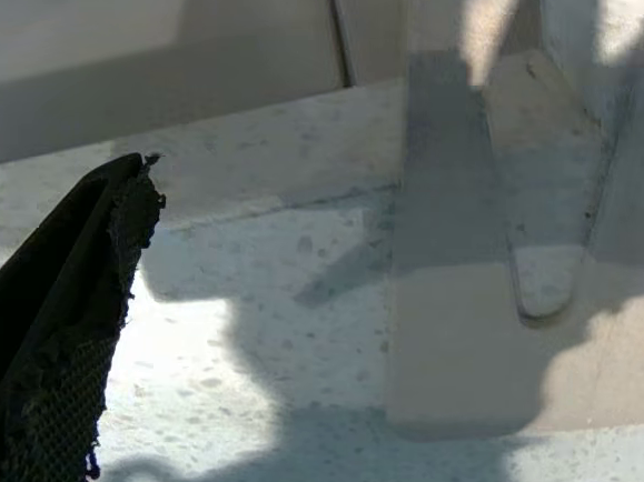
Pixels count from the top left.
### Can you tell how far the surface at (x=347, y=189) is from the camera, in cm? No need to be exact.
16 cm

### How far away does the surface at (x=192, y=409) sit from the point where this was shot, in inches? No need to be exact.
8 in

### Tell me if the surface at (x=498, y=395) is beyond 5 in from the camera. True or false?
True

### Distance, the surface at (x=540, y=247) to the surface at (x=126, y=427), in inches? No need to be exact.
5 in

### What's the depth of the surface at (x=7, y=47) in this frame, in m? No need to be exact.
0.30 m

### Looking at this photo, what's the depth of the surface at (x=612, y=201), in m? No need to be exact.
0.16 m

